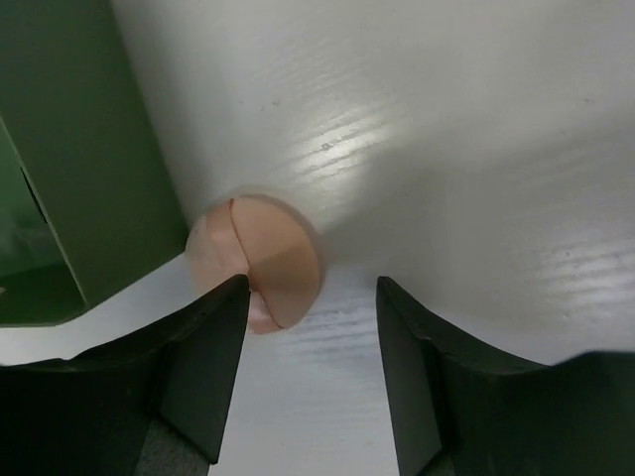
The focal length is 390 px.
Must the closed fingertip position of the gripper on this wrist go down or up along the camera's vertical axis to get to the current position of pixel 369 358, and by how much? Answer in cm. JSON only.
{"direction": "down", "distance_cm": 3.2}

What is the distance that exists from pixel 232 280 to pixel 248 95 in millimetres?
69

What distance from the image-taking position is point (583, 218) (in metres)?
0.122

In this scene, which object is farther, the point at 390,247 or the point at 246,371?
the point at 246,371

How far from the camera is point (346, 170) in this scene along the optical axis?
142mm

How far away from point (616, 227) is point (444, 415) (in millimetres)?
96

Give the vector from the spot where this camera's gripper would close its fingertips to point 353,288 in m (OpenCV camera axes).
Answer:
(0.017, 0.002, 0.005)

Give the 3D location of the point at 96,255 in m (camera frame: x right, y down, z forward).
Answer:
(-0.074, 0.007, 0.125)

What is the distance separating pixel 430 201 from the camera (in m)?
0.136

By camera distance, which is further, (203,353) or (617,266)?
(617,266)

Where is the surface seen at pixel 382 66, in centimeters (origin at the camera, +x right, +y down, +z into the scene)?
(1.9, -5.6, 12.8)

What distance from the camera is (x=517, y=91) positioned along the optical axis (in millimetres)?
118

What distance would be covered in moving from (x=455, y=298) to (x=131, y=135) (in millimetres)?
138

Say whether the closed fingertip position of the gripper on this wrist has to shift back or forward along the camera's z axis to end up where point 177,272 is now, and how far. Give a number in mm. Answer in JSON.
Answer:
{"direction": "forward", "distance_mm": 31}

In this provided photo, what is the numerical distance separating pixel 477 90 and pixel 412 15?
0.031 meters

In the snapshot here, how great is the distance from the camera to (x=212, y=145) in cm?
15.6

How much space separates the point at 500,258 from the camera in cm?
13.4

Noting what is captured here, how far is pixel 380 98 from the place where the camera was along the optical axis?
0.131 metres

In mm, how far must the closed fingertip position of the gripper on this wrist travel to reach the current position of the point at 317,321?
23

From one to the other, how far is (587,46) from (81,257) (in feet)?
0.534

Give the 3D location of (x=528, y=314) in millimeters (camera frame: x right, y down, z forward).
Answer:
(71, 28, 136)

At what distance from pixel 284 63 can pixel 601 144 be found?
0.346 ft

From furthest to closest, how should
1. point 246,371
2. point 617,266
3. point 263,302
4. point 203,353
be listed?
point 246,371 → point 263,302 → point 617,266 → point 203,353

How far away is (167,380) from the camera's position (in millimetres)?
76

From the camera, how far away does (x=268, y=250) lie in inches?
6.02

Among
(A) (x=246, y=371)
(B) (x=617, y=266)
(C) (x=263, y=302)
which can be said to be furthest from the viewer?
(A) (x=246, y=371)
